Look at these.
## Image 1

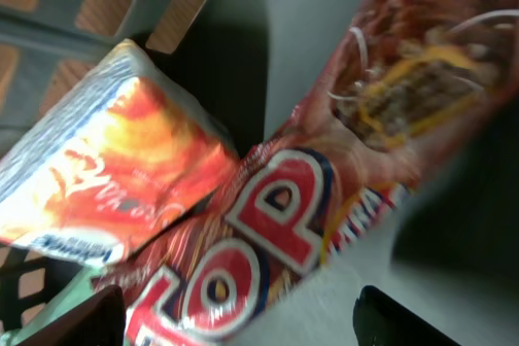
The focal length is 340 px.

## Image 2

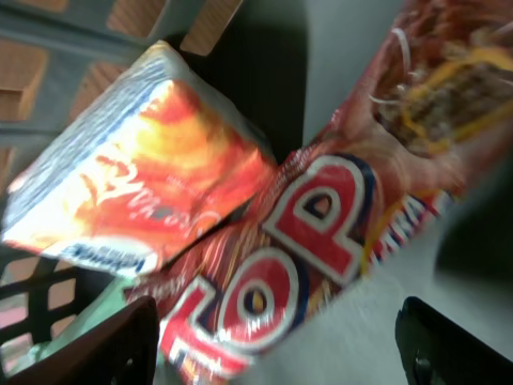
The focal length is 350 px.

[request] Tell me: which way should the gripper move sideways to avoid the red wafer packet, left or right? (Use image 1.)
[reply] left
